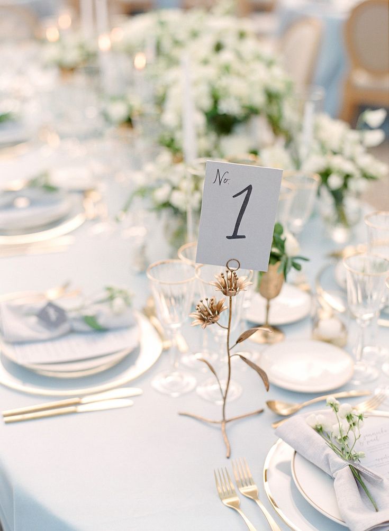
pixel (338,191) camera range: 170.9 centimeters
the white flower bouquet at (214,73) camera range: 192.4 centimeters
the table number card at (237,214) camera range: 110.8 centimeters
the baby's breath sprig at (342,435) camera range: 107.2 centimeters
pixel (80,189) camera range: 199.6 centimeters
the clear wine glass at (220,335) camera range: 126.5 centimeters
